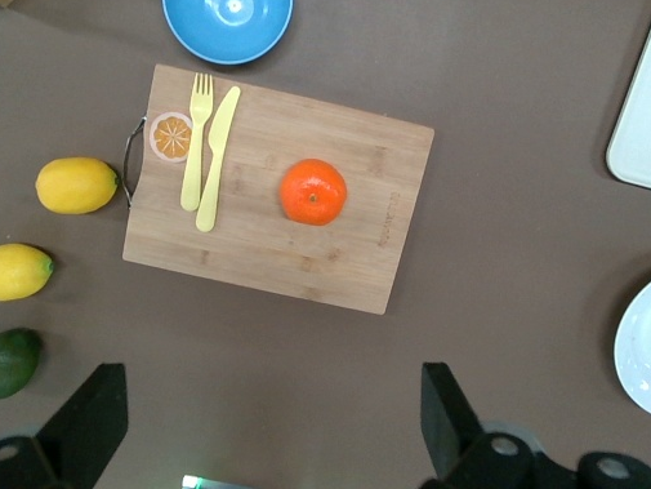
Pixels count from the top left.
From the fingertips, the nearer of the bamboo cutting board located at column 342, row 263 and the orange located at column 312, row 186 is the orange.
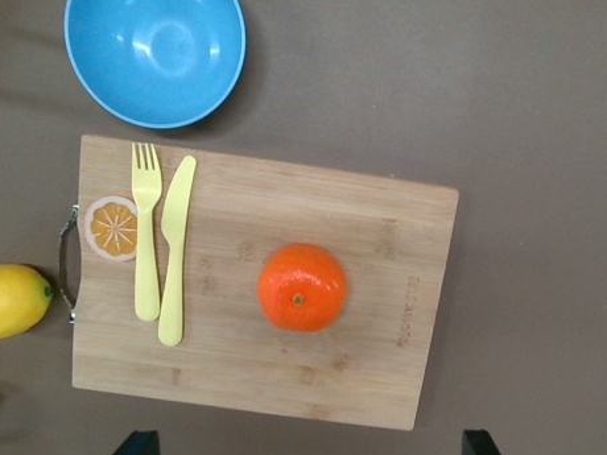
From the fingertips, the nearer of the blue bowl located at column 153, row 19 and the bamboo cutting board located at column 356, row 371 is the bamboo cutting board.
